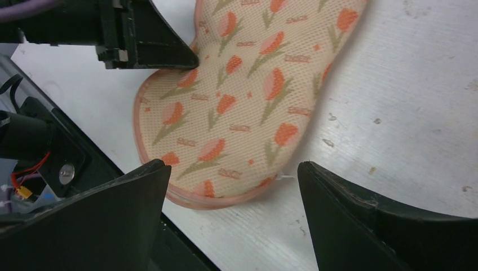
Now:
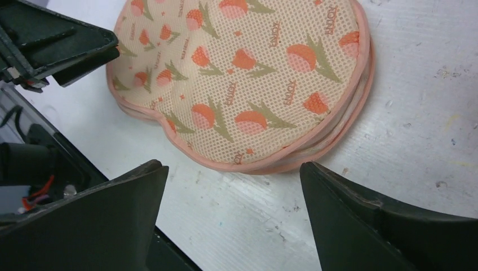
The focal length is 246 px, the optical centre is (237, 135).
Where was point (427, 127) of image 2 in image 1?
[456, 135]
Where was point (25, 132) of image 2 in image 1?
[19, 105]
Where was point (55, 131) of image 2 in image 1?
[54, 107]
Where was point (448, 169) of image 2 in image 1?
[475, 175]
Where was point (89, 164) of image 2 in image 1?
[92, 144]
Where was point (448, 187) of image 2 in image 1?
[474, 192]
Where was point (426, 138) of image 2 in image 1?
[455, 145]
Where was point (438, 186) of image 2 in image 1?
[464, 190]
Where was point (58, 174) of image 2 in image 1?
[55, 152]
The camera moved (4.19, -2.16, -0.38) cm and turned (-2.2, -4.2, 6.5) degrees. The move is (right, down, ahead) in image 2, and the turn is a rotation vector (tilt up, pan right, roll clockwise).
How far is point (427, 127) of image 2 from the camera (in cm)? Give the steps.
Match in image 1: (456, 135)
Lens distortion: small
Without the rotation = (456, 135) rotated by (2.2, 4.2, -6.5) degrees = (489, 97)
Disparity in x = 489 - 427 = 62 px
Pixels from centre = 489 - 237 = 252 px
Depth = (focal length * move right - pixels from centre * move ahead) / disparity = (246 * 4.19 - 252 * (-0.38)) / 62 = (1030.74 - (-95.76)) / 62 = 1126.5 / 62 = 18.2 cm
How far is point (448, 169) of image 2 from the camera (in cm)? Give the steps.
Match in image 1: (475, 175)
Lens distortion: small
Without the rotation = (475, 175) rotated by (2.2, 4.2, -6.5) degrees = (514, 138)
Disparity in x = 514 - 448 = 66 px
Pixels from centre = 514 - 237 = 277 px
Depth = (focal length * move right - pixels from centre * move ahead) / disparity = (246 * 4.19 - 277 * (-0.38)) / 66 = (1030.74 - (-105.26)) / 66 = 1136 / 66 = 17.2 cm
